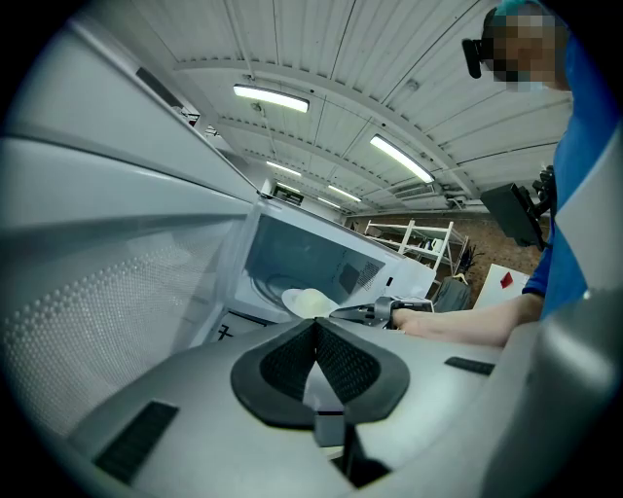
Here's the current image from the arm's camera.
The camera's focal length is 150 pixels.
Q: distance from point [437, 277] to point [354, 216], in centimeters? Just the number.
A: 330
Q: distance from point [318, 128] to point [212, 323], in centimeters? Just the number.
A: 357
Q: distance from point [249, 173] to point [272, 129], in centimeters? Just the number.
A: 188
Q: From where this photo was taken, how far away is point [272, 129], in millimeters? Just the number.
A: 3087
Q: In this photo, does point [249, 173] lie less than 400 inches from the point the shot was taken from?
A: Yes.
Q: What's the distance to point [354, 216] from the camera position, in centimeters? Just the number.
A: 501
